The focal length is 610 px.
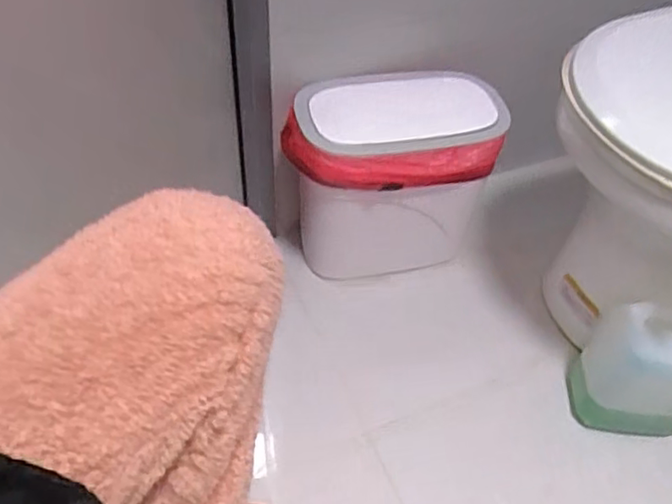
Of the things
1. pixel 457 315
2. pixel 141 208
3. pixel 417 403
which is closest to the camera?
pixel 141 208

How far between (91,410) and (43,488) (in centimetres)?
4.9

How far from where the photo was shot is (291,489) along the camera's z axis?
78.5cm

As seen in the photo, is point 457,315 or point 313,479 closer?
point 313,479

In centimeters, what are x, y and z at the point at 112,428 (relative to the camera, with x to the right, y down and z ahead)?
(-14.0, 11.0, 39.1)

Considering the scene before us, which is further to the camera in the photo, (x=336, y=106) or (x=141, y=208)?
(x=336, y=106)

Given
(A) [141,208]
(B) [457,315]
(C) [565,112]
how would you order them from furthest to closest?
1. (B) [457,315]
2. (C) [565,112]
3. (A) [141,208]

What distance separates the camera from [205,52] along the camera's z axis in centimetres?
72.2

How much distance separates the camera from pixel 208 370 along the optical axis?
40.9 cm

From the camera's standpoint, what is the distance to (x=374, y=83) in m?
0.873

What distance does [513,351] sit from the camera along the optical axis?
89.3cm

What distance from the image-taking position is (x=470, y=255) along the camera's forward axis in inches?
40.20

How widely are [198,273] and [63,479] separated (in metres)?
0.147

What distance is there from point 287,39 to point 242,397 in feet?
1.932

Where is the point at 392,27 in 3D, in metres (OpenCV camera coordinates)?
(0.082, -0.322, 0.872)

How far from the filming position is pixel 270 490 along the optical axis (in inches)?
30.92

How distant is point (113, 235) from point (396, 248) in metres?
0.605

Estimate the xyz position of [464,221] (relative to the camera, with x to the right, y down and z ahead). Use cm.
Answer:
(20.2, -4.7, 94.6)

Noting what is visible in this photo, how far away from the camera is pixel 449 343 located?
36.23 inches

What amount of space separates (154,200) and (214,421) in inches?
6.31

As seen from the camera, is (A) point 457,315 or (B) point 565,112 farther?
(A) point 457,315

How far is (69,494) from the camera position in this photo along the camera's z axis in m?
0.374

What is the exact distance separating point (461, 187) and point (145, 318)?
0.576 metres
